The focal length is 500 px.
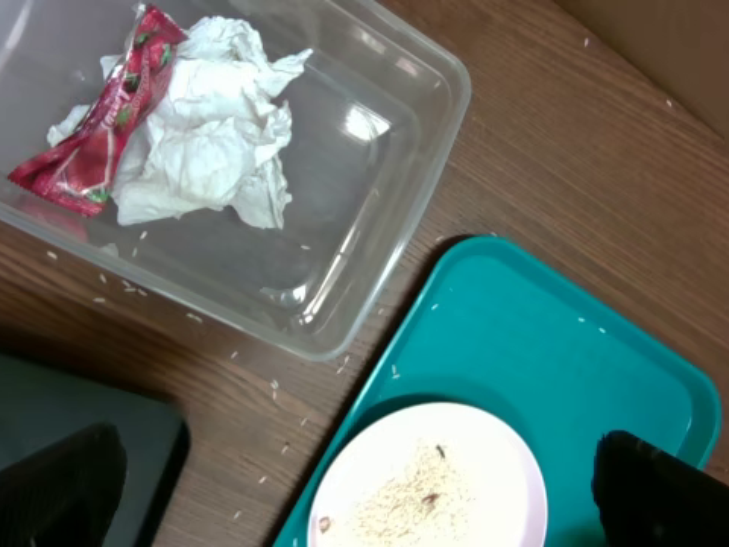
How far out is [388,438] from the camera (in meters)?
0.368

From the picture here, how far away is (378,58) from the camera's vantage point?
0.324 metres

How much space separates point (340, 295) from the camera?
36.1cm

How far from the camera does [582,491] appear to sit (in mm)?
416

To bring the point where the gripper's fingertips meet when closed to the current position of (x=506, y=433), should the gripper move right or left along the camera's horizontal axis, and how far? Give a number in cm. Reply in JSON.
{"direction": "right", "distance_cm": 11.1}

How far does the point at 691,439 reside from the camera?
0.433m

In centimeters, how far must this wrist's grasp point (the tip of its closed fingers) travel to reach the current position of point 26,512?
5.3

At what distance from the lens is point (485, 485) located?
38.6 centimetres

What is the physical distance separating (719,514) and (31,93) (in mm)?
389

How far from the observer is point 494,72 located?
392 mm

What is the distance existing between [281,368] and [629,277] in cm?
30.4

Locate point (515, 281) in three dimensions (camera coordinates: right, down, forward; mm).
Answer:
(121, 7, 397)

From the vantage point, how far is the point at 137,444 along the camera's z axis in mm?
332

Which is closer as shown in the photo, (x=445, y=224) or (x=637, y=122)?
(x=445, y=224)

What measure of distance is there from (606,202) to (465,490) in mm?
264

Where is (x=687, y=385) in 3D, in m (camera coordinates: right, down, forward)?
(0.285, 0.099, 0.433)

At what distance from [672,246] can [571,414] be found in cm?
17.4

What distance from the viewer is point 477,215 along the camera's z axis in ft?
1.284

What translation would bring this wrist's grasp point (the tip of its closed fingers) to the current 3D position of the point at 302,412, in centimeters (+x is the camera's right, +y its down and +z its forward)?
(-4.4, 6.8, 26.6)

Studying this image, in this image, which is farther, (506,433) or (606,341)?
(606,341)

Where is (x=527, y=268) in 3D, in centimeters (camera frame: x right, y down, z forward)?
(12.9, -0.4, 39.2)

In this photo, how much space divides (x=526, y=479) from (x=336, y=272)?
0.725 feet

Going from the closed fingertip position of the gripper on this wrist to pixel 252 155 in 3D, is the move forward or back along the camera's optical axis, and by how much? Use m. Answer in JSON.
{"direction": "forward", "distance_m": 0.218}

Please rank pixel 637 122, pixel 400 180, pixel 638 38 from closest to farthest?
pixel 400 180
pixel 638 38
pixel 637 122

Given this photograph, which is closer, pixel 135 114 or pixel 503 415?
pixel 135 114

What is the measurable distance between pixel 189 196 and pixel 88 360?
0.133 meters

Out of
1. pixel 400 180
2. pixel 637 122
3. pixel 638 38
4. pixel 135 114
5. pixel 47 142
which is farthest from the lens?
pixel 637 122
